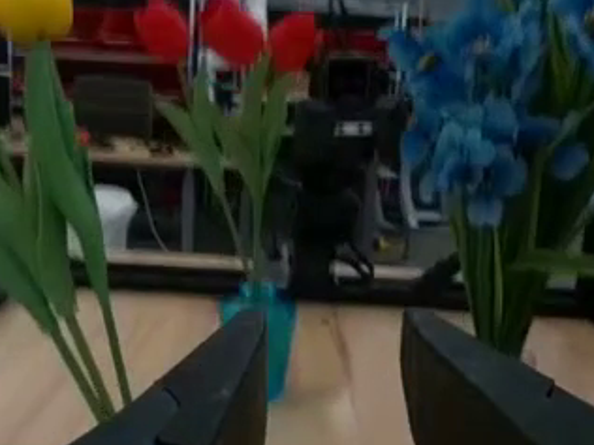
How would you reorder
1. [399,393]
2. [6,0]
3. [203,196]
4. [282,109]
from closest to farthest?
[6,0] → [282,109] → [399,393] → [203,196]

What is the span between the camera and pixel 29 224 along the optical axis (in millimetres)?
252

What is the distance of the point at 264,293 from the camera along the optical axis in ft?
1.735

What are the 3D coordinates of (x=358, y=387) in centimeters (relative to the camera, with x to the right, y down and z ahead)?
(5.7, 15.6, 56.9)

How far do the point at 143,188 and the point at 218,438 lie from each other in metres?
3.221

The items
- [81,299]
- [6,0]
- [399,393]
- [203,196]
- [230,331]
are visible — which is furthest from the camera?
[203,196]

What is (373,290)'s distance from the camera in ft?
2.581

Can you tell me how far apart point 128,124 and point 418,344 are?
138.48 inches

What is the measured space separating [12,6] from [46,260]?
0.353 ft

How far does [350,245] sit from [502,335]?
1.694ft

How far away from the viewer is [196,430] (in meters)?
0.063

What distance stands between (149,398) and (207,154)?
44.1 cm

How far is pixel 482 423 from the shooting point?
7.3 centimetres

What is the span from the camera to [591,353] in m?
0.679

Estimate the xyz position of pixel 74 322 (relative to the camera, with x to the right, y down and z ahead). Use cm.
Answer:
(-9.7, 4.3, 26.2)

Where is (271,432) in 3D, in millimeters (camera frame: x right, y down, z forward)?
(-21, 169, 484)

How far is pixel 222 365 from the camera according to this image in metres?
0.081

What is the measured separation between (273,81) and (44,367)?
352 mm

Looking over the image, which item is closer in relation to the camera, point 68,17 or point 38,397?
point 68,17

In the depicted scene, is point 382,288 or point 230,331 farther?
point 382,288

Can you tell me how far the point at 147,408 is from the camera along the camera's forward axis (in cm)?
6.8

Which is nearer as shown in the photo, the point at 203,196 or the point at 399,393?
the point at 399,393

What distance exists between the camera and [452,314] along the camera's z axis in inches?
30.62
